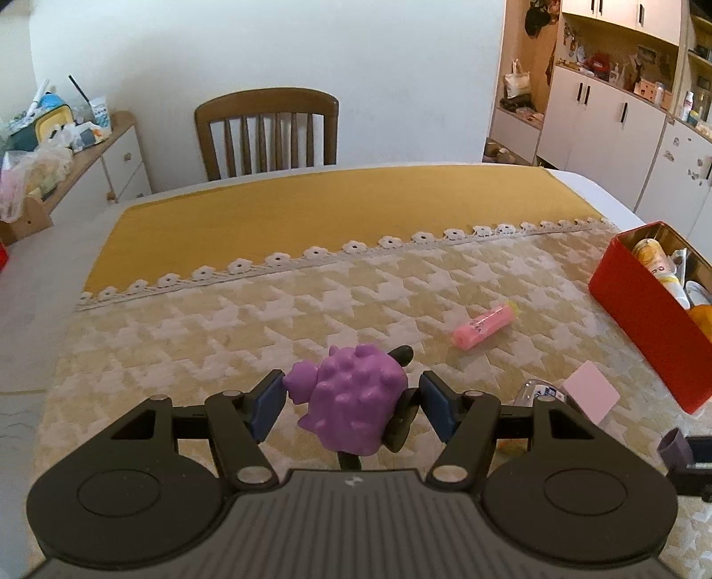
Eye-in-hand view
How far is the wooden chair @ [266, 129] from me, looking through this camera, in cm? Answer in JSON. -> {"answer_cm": 91.0}
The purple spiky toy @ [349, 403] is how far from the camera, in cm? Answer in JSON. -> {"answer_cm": 12.3}
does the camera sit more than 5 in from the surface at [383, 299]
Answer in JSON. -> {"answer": true}
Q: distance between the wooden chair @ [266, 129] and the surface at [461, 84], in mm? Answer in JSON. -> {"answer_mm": 705}
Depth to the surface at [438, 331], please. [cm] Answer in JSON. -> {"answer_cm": 23.5}
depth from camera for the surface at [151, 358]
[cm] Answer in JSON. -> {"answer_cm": 21.0}
